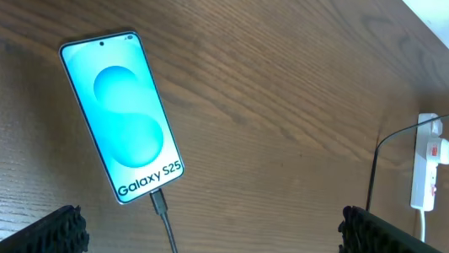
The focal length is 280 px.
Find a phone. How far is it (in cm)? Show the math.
Location: (104, 61)
Edges: (96, 38), (153, 189)
Size in pixels = √((153 - 96)² + (189 - 38)²) = 161 px
Real size ≈ 14.4 cm
Depth = focal length × real size / size in pixels = 280 × 14.4 / 161 = 25.0 cm
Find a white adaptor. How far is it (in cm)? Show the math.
Location: (433, 153)
Edges: (430, 210), (438, 120)
Size in pixels = √((438 - 430)² + (210 - 120)²) = 90 px
Real size ≈ 19.4 cm
Depth = focal length × real size / size in pixels = 280 × 19.4 / 90 = 60.4 cm
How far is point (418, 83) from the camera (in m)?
0.611
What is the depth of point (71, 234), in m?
0.090
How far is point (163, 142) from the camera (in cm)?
26.4
